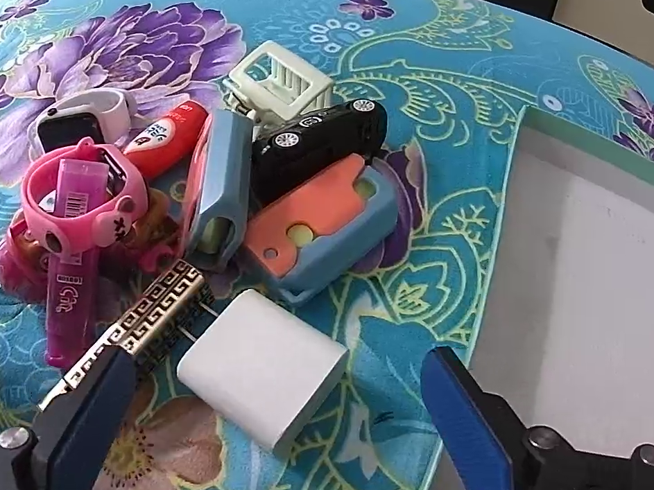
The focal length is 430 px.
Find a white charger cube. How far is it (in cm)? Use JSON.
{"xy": [263, 375], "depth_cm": 12.7}
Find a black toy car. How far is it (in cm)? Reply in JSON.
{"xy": [318, 140], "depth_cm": 18.5}
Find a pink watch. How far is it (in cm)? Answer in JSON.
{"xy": [50, 229], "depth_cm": 13.3}
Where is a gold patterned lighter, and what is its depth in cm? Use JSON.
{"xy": [145, 330], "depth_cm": 14.2}
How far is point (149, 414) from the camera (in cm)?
14.3
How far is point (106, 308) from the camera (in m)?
0.17
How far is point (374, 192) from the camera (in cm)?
17.8
